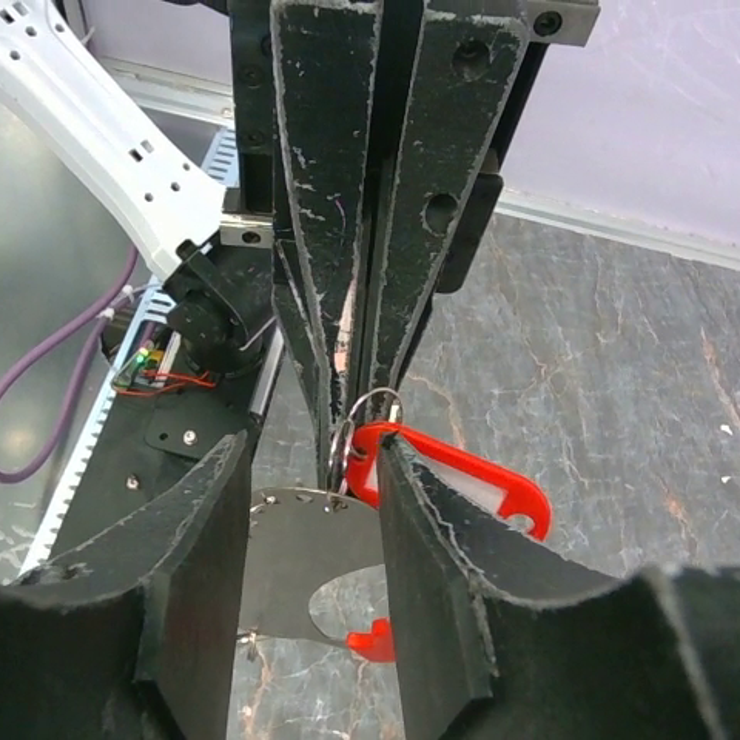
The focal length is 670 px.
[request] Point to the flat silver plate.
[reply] (304, 563)
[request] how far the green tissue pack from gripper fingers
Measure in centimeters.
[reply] no green tissue pack visible
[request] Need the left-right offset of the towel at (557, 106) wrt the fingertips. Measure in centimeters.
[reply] not in frame
